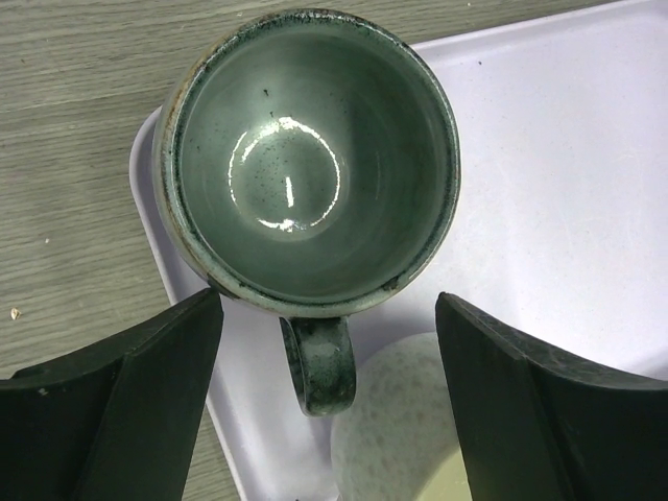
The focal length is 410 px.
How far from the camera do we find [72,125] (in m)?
0.168

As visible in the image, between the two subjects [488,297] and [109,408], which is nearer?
[109,408]

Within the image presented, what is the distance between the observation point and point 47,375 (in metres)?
0.071

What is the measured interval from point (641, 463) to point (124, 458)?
0.291 ft

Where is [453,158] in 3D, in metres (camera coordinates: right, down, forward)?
(0.034, -0.027, 0.118)

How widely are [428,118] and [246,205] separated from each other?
0.233ft

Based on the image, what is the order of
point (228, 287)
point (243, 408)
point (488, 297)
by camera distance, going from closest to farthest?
point (228, 287)
point (243, 408)
point (488, 297)

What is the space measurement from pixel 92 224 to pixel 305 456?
0.150 meters

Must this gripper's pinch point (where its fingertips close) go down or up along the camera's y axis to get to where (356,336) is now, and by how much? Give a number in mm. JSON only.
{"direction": "down", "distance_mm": 26}

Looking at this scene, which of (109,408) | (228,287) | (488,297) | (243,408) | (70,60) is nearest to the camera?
(109,408)

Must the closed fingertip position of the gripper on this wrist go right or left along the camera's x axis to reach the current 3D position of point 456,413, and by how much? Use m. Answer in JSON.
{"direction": "right", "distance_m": 0.040}

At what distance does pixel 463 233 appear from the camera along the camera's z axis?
213mm

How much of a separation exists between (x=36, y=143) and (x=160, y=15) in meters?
0.074

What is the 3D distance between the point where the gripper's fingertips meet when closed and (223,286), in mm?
50

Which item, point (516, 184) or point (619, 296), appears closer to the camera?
point (516, 184)

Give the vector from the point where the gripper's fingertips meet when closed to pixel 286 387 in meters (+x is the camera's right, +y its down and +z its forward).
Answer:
(-0.021, 0.050, 0.052)

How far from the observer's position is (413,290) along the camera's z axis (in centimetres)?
21.1

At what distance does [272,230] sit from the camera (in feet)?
0.503

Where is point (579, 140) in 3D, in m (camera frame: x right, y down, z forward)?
(0.135, -0.061, 0.222)

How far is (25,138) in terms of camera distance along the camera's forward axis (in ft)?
0.541

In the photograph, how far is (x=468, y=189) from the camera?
21.1 centimetres

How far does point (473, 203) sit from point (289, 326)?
13.1 centimetres

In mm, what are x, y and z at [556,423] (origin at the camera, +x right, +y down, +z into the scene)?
(38, 30, 70)

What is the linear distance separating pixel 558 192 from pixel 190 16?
204 millimetres

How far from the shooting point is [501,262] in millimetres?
220

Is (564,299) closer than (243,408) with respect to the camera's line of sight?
No

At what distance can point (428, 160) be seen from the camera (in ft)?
0.410
